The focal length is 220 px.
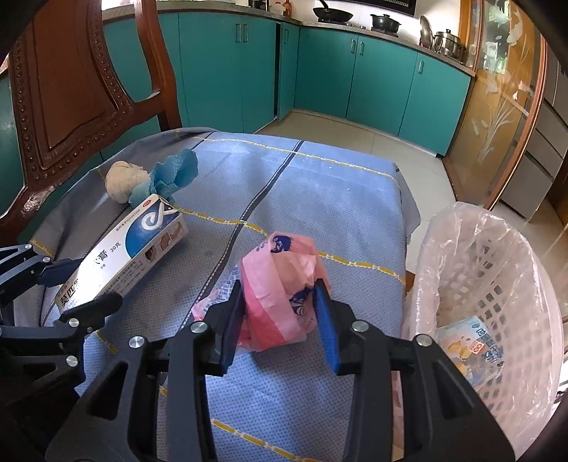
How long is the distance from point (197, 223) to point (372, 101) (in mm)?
1566

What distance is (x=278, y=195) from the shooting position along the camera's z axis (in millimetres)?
232

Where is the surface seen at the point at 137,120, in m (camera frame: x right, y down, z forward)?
(-0.228, -0.174, 0.259)

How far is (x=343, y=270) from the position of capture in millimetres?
170

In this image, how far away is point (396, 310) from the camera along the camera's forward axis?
14.3 cm

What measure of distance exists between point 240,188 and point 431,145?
1.657m

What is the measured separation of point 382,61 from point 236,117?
41.78 inches

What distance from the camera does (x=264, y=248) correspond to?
11.1 centimetres

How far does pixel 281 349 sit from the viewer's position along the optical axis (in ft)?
0.418

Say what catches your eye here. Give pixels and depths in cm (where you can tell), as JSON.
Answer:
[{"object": "white lined waste basket", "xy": [497, 306]}, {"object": "crumpled pink plastic wrapper", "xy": [280, 284], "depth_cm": 10.1}, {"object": "printed packet", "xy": [468, 344]}]

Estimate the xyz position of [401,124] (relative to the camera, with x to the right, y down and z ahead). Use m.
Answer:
(0.871, -0.764, 1.276)

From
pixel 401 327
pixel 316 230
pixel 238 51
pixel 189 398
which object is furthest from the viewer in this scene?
pixel 238 51

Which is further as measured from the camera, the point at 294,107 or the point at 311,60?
the point at 294,107

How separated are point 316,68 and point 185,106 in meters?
1.109

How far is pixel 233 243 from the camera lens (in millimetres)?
187

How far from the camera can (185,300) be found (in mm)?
150

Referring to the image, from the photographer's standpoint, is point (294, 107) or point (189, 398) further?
point (294, 107)

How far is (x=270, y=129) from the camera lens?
52.17 inches
